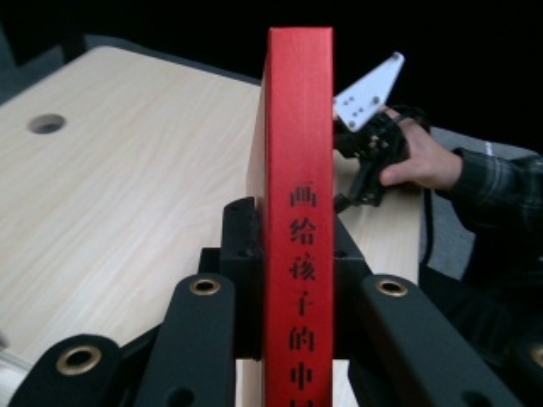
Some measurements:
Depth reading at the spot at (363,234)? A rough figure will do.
44 centimeters
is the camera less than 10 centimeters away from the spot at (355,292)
yes
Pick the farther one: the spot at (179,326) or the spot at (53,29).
the spot at (53,29)
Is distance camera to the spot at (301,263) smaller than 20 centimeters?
yes
